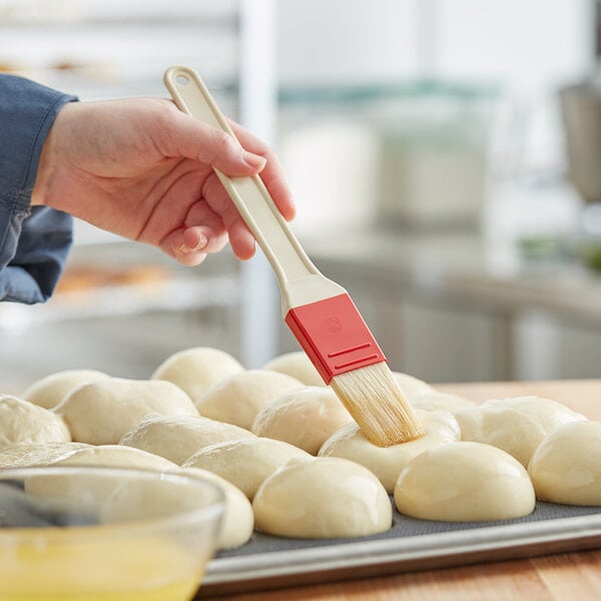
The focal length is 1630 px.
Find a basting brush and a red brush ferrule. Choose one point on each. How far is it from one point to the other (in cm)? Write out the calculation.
Basting brush: at (312, 294), depth ≈ 86.3 cm
Red brush ferrule: at (334, 336), depth ≈ 84.8 cm
Gap across the image ≈ 2.4 cm
Depth gap = 86.3 - 84.8 = 1.5 cm
Straight-line distance = √(gap across the image² + depth gap²) = √(2.4² + 1.5²) = 2.8 cm
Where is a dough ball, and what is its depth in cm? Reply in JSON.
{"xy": [119, 407], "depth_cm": 90.4}
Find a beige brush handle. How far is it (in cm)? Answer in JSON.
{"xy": [254, 202], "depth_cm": 91.0}
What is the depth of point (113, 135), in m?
0.922
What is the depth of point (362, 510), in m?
0.758
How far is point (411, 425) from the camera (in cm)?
83.8
